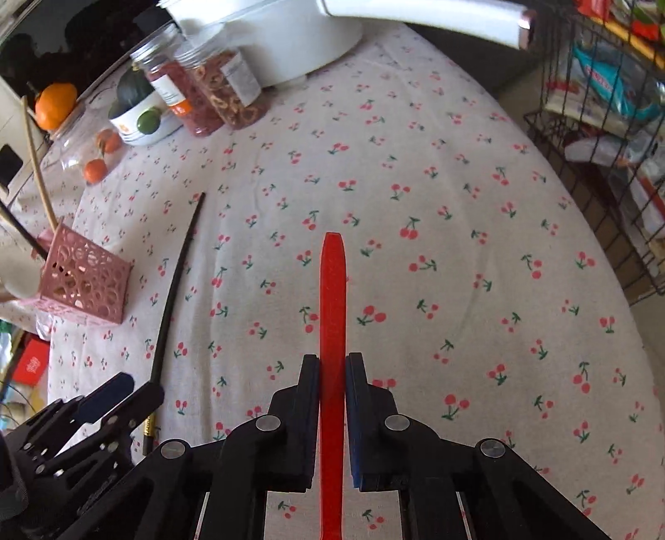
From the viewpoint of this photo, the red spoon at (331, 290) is 4.4 in away.
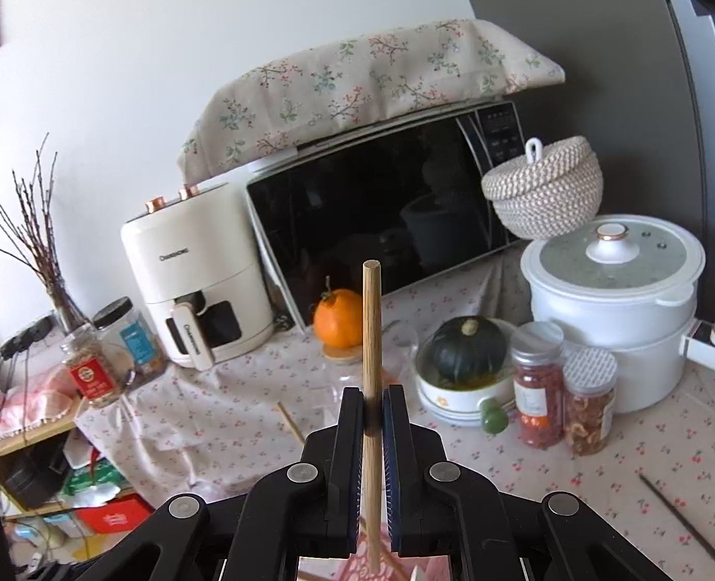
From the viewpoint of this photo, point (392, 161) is 21.3 in away.
